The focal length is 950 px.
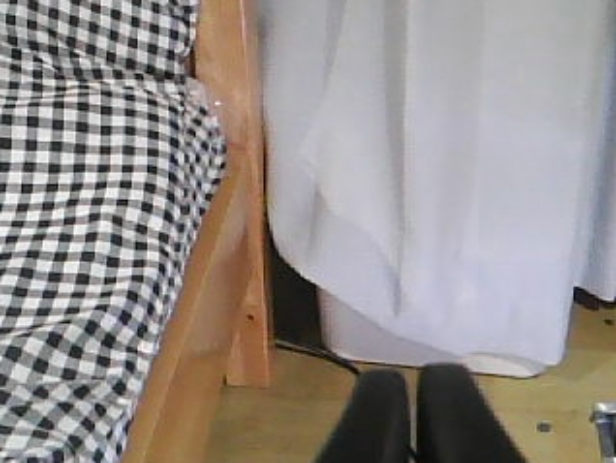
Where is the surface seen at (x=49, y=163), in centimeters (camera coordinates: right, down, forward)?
(-22.2, -5.9, 86.0)

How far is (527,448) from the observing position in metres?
1.295

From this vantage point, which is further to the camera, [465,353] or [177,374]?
[465,353]

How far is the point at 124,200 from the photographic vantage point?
2.753 feet

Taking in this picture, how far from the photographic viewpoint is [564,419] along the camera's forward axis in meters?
1.329

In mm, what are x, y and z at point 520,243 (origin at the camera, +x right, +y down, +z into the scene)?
(276, 16, 1229)

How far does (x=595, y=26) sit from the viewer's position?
1.077 m

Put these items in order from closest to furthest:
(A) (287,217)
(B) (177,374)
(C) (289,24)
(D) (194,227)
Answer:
1. (B) (177,374)
2. (D) (194,227)
3. (C) (289,24)
4. (A) (287,217)

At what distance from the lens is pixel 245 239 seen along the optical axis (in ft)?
3.857

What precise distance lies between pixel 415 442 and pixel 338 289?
3.716ft

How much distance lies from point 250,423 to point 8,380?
2.349ft

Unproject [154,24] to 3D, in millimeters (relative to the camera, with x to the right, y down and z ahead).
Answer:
(-160, -218, 1022)

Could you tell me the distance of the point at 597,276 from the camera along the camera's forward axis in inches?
56.82

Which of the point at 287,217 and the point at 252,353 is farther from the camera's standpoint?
the point at 252,353

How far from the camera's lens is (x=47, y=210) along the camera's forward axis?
82.6 centimetres

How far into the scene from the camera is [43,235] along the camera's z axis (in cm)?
80.3

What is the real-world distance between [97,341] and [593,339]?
0.945 metres

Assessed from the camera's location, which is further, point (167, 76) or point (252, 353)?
point (252, 353)

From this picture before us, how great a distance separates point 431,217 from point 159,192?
43.6 centimetres

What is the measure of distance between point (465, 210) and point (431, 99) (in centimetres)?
16.6

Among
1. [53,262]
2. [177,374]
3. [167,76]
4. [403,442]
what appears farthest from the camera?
[167,76]

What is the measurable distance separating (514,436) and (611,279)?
302mm

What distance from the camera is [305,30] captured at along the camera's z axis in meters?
1.140
